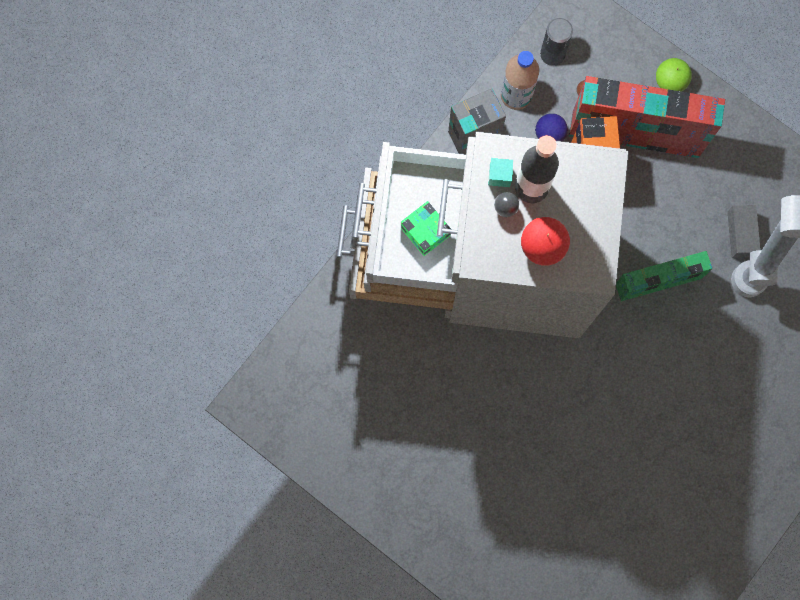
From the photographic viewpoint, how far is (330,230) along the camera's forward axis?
143.37 inches

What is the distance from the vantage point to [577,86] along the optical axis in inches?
107.73

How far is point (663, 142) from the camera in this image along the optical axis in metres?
2.677

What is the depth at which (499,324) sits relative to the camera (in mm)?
2616

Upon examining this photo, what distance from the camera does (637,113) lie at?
254.4cm

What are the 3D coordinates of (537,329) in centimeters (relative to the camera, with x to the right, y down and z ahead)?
(27.4, 5.9, 261.9)

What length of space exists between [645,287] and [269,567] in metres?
1.410

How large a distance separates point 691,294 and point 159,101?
68.16 inches

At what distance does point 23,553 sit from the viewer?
346.9 centimetres

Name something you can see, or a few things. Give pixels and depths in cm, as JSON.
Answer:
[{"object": "block", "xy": [500, 172], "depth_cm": 223.6}, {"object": "ball", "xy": [552, 127], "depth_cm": 267.6}]

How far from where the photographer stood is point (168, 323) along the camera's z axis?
3.590 metres

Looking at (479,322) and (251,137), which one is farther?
(251,137)

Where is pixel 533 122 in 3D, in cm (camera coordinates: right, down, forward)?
(27.9, -37.1, 274.8)

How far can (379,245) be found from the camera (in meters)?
2.360

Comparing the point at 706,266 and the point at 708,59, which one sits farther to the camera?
the point at 708,59

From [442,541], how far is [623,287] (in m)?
0.616

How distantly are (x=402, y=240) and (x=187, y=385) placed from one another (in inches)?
51.81

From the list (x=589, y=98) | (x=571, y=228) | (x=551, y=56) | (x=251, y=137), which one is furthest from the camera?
(x=251, y=137)
